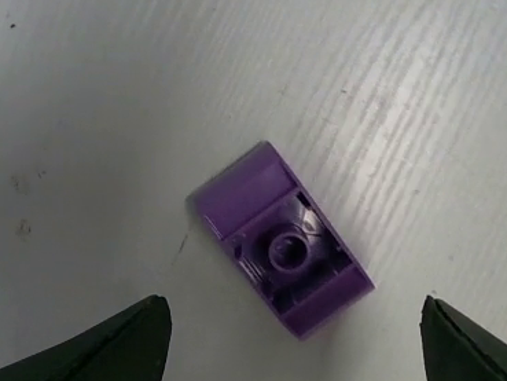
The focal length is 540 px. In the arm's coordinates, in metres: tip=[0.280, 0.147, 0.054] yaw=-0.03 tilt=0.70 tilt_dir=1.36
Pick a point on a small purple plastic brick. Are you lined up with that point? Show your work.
Small purple plastic brick: pixel (285, 244)
Where the gripper would land if lowered vertically: (285, 285)
Offset right in the image: about 0.001 m
Offset up in the image: about 0.013 m
Image right, in the arm's axes = (cos(yaw), sin(yaw)) = (cos(-0.03), sin(-0.03)) = (1.000, -0.030)
Image up, in the arm's axes = (-sin(yaw), cos(yaw)) = (0.030, 1.000)
Move = offset right * image right + offset up * image up = 0.001 * (1.000, -0.030) + 0.013 * (0.030, 1.000) = (0.001, 0.013) m
New position = tip + move = (0.280, 0.147) + (0.001, 0.013) = (0.281, 0.160) m
Distance to move = sqrt(0.001^2 + 0.013^2) = 0.013 m
Lined up (within 0.02 m)? 0.013 < 0.02, so yes
